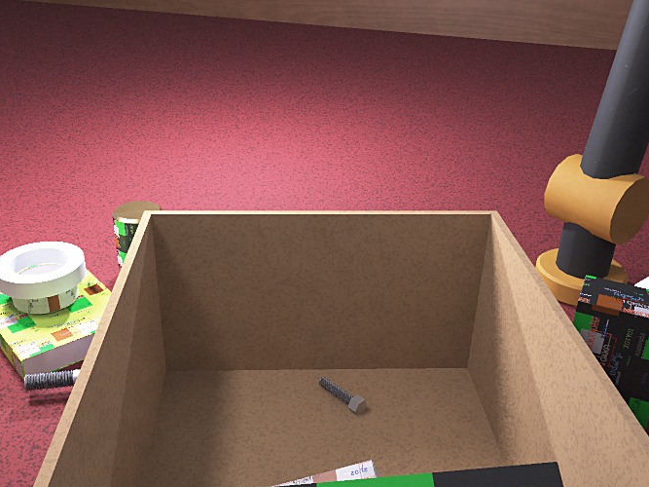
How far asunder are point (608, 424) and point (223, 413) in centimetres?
43.7

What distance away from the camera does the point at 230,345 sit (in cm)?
84.8

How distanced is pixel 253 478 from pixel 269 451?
1.63 inches

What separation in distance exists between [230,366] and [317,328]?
4.83 inches

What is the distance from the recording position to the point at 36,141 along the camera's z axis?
160.5 cm

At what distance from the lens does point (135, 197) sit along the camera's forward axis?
133.7 centimetres

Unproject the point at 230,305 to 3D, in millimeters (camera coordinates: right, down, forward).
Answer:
(-113, 74, 821)

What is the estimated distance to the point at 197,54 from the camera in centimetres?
246.7

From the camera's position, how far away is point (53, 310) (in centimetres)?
90.4

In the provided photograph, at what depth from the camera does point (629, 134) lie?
0.943 meters

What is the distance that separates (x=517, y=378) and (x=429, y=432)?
132 mm

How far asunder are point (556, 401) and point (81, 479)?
0.395 metres

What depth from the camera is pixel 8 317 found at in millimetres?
899

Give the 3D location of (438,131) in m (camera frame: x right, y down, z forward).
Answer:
(0.287, -0.281, 1.745)

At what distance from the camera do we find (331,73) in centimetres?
225.7

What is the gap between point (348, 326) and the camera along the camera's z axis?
845 mm

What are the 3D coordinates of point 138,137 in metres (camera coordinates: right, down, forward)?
(-0.448, -0.254, 1.648)
